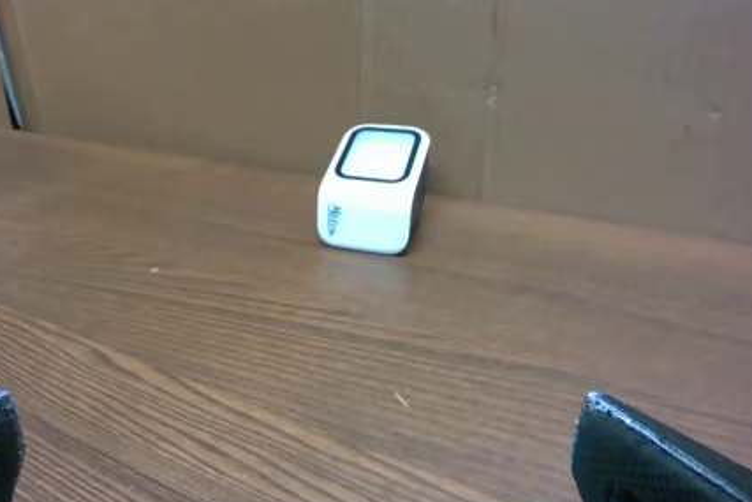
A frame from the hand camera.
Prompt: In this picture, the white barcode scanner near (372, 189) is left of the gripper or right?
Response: right

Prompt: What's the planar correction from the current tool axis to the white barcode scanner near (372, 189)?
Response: right: 6.8 cm, down: 12.5 cm

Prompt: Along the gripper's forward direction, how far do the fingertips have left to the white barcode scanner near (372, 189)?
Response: about 41.4 cm

